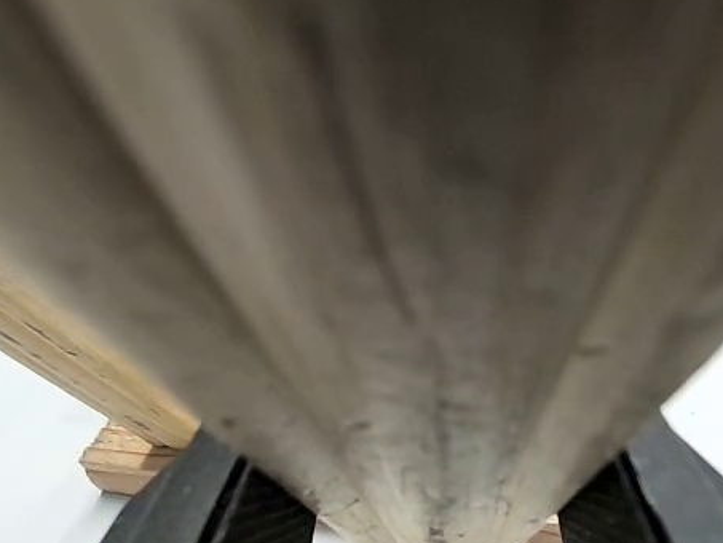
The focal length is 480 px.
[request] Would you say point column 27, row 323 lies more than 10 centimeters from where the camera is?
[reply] yes
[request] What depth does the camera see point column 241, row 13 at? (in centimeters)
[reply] about 3.2 centimeters
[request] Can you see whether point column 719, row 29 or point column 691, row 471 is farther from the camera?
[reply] point column 691, row 471
